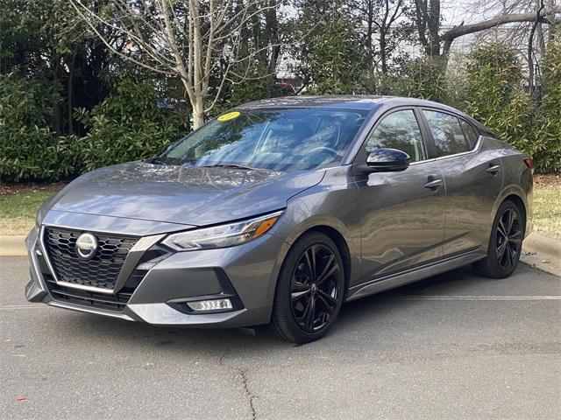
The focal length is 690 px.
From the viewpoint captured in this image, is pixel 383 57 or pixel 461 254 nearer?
pixel 461 254

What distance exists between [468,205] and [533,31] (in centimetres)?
1011

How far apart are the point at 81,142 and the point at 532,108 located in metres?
8.34

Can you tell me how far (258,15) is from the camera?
12.2 metres

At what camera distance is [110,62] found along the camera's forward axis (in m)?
12.3

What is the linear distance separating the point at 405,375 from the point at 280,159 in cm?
178

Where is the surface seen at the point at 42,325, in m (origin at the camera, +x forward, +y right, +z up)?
(4.93, -1.70, -0.83)

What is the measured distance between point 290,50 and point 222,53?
1945 millimetres

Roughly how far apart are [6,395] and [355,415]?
1.87m

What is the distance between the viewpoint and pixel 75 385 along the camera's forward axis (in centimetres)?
383

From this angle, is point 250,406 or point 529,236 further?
point 529,236

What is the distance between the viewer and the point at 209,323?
4035 millimetres

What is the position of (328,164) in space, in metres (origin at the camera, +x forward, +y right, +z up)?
(4.84, 0.34, 0.32)

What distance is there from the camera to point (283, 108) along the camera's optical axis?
5.67 metres

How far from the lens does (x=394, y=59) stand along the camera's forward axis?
14.2 meters

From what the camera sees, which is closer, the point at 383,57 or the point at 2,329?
the point at 2,329

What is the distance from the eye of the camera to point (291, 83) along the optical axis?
1327cm

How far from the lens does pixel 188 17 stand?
1007 cm

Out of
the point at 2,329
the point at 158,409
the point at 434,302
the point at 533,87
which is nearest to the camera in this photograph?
the point at 158,409

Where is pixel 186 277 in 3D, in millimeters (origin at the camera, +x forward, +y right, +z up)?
(3945, -540, -390)

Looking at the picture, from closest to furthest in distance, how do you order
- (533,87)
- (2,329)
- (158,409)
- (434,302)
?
(158,409) → (2,329) → (434,302) → (533,87)

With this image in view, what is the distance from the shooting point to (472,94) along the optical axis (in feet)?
42.5

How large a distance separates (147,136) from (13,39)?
8.97 feet
